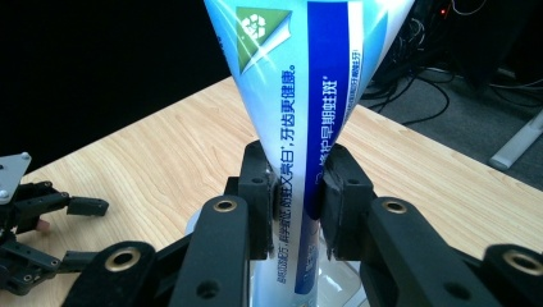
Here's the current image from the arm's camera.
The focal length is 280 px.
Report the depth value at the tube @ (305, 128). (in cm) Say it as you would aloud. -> eight centimetres
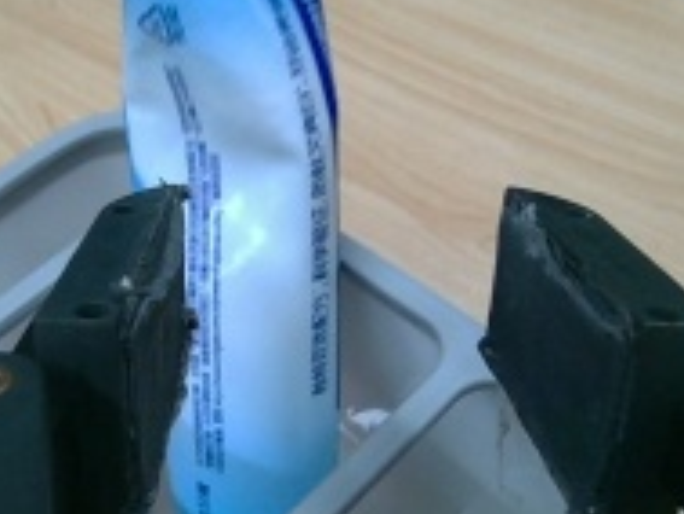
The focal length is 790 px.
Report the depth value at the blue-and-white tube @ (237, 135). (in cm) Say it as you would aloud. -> thirteen centimetres
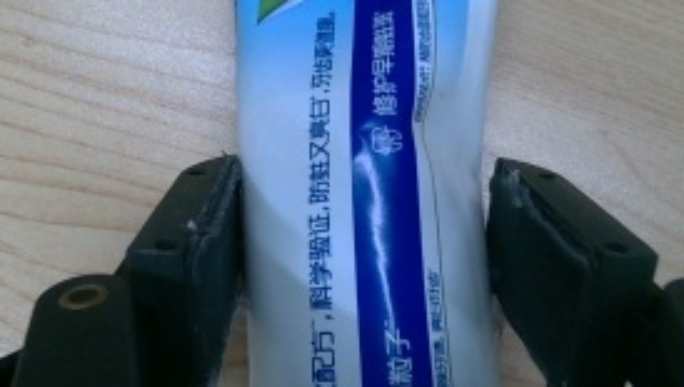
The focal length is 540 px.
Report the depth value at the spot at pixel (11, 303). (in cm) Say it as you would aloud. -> ten centimetres
